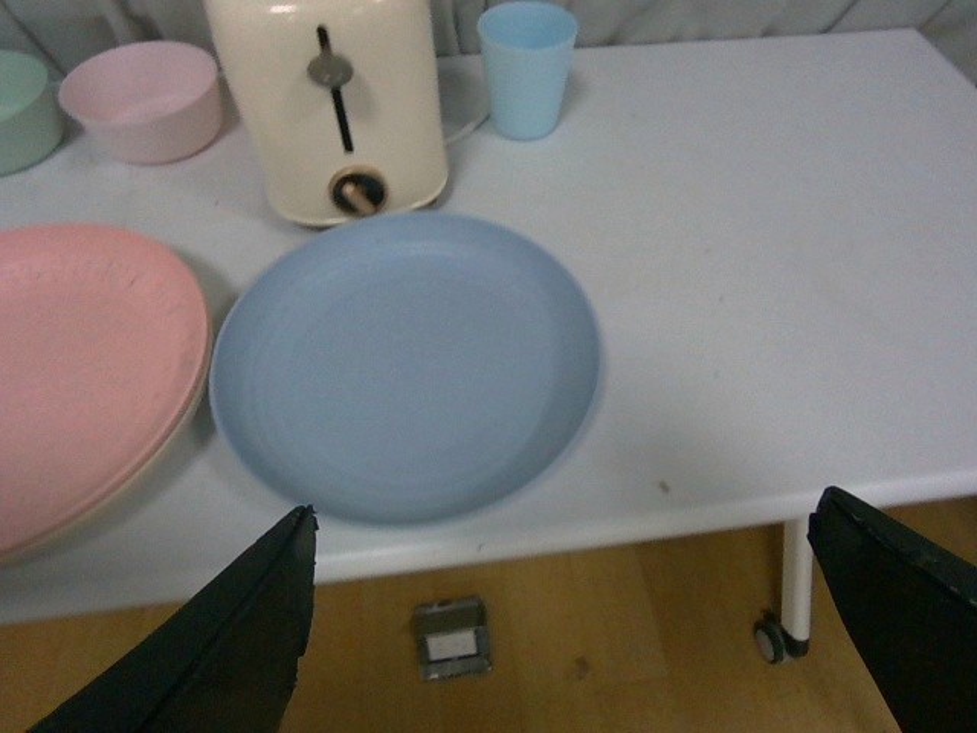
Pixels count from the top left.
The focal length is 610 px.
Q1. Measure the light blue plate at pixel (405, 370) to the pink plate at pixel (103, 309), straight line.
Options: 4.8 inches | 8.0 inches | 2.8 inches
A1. 8.0 inches

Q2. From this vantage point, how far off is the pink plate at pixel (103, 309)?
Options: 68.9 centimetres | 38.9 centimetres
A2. 38.9 centimetres

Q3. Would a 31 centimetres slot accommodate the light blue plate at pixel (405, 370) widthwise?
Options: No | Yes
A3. Yes

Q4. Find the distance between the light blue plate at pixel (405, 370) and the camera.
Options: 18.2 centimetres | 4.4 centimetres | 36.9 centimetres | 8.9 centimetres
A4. 36.9 centimetres

